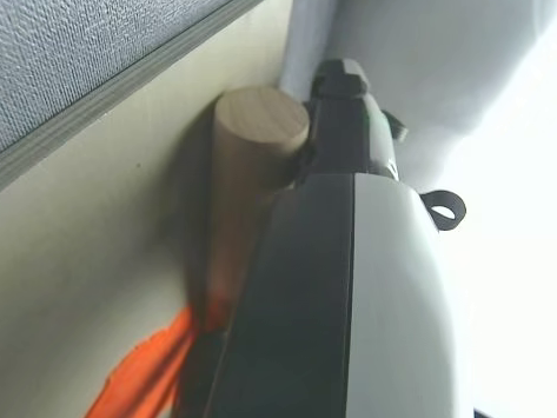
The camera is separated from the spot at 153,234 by 110 millimetres.
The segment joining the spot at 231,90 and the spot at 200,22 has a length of 18 millimetres.
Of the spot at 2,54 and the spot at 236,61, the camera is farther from the spot at 236,61.
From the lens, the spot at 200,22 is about 94 millimetres away.
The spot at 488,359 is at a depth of 406 millimetres.
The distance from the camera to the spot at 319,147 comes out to 92 millimetres.
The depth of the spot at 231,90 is 104 millimetres.
